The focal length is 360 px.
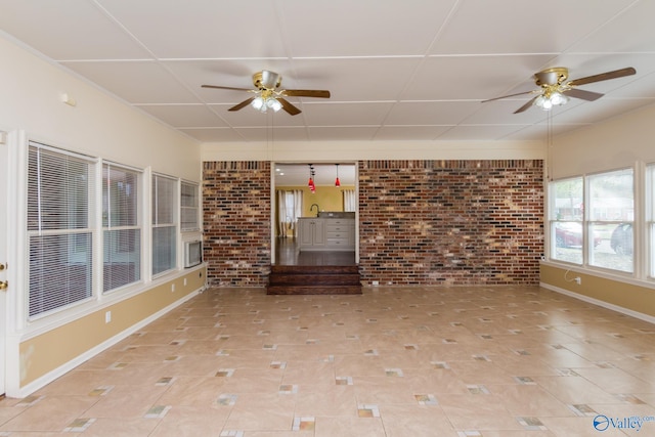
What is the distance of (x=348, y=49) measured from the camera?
294 cm

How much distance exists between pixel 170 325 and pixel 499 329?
3953 mm

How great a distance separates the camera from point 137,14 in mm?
2408

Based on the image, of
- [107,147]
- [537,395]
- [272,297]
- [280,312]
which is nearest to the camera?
[537,395]

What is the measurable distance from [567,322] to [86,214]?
5570mm

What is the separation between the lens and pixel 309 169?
1088 centimetres

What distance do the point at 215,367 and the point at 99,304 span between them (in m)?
1.46

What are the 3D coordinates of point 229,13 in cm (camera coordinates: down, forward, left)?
(-139, 241, 66)

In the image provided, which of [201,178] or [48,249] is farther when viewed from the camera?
[201,178]

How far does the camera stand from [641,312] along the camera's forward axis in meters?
4.53

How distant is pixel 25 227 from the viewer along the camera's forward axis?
2773 mm

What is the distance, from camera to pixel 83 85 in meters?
3.48

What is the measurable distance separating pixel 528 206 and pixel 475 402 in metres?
5.20

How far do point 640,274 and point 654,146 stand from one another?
1632 mm

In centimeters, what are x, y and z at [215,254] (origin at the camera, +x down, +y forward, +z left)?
(67, 665, 209)

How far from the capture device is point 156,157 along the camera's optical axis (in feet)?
16.1

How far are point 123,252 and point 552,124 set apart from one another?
6.18 metres

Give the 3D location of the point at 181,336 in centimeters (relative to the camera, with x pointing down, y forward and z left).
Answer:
(132, 399, 163)

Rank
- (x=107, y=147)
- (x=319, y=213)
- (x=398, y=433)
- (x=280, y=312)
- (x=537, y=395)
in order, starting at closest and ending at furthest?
(x=398, y=433) → (x=537, y=395) → (x=107, y=147) → (x=280, y=312) → (x=319, y=213)

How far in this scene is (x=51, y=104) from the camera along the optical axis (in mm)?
3076

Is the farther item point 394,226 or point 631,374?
point 394,226

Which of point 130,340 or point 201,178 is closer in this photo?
point 130,340

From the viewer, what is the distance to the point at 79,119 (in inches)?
134
